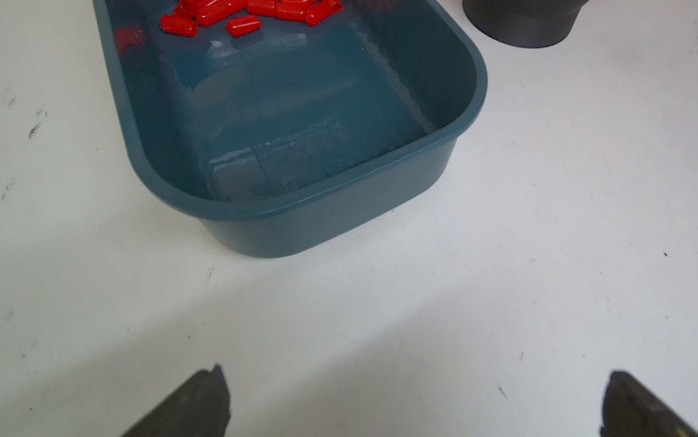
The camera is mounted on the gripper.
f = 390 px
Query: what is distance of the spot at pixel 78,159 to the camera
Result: 24.8 centimetres.
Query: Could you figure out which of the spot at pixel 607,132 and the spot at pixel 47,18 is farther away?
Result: The spot at pixel 47,18.
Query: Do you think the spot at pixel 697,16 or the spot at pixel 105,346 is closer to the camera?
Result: The spot at pixel 105,346.
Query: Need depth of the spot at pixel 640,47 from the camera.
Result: 28.1 centimetres.
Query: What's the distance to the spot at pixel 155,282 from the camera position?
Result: 21.1 centimetres.
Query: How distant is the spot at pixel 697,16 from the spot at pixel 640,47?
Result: 9.3 centimetres.
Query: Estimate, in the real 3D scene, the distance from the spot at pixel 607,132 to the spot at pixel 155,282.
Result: 28.7 centimetres.
